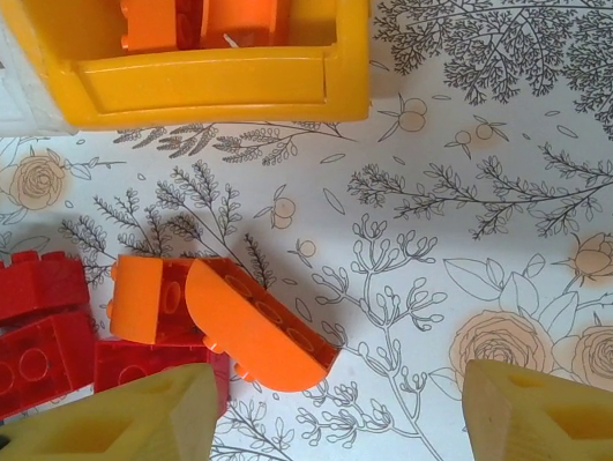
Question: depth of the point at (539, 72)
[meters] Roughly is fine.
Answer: 0.18 m

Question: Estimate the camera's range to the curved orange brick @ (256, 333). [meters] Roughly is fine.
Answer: 0.16 m

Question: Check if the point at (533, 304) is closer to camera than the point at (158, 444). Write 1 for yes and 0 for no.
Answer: 0

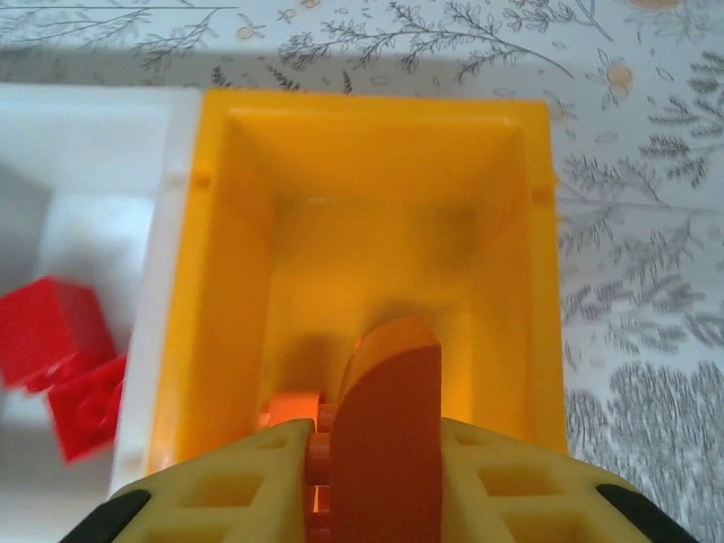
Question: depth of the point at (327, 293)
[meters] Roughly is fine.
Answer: 0.21 m

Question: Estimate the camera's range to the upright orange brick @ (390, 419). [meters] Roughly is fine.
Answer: 0.07 m

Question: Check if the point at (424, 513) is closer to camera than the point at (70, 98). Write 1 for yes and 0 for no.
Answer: 1

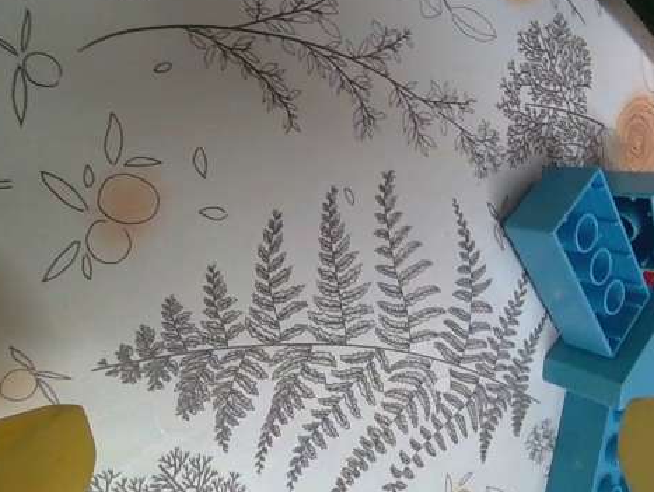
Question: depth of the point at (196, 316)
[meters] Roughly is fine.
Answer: 0.13 m

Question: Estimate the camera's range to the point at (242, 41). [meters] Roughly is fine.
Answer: 0.13 m

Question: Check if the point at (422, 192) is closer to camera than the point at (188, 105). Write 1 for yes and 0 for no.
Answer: 0

